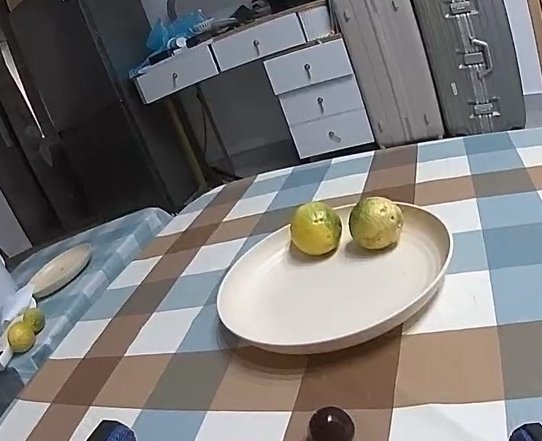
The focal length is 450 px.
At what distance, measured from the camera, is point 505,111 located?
1.61 metres

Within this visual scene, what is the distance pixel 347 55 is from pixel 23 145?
2.02 metres

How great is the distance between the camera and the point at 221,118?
2.54 meters

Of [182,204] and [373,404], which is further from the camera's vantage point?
[182,204]

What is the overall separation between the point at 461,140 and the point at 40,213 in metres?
2.85

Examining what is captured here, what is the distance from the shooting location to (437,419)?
0.717ft

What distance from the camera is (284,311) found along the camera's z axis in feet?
1.20

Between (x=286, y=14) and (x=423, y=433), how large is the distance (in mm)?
1832

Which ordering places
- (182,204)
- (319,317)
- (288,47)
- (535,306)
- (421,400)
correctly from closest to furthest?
(421,400) < (535,306) < (319,317) < (288,47) < (182,204)

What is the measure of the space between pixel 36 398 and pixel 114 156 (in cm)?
202.7

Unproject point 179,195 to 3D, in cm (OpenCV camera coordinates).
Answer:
(-48.5, -14.0, 235.2)

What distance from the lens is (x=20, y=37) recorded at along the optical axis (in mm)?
2063

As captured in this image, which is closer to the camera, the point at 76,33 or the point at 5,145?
the point at 76,33

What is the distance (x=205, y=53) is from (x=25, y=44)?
3.634ft

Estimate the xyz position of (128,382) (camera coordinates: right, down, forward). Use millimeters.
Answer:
(-128, 136, 363)

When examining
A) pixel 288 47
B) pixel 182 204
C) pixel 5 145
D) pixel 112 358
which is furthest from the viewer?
pixel 5 145

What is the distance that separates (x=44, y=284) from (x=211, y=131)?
1.67 metres

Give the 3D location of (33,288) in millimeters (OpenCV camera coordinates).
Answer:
(-562, 134, 941)

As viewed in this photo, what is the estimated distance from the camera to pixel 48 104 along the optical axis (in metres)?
2.25

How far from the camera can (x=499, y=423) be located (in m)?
0.20

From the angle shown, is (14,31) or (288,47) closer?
(288,47)

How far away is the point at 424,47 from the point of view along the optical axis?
1646 millimetres

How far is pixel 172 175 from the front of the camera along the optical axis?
232.5 centimetres
